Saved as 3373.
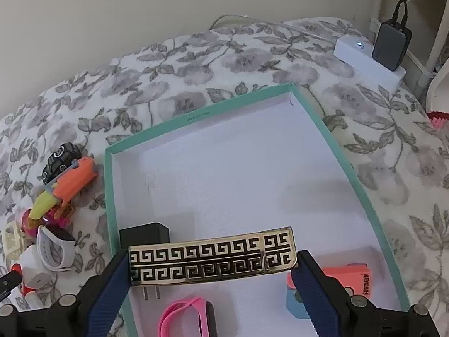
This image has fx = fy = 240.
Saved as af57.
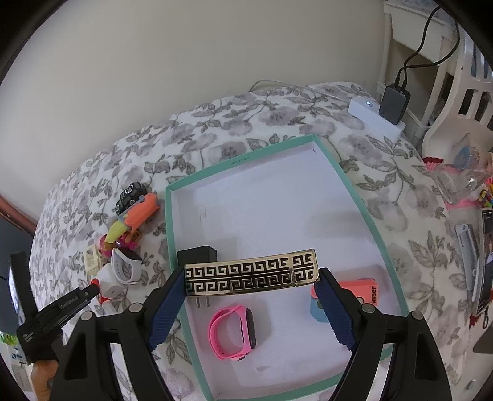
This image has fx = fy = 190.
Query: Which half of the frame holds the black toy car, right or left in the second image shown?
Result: left
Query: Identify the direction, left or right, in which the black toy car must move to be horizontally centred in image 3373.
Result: right
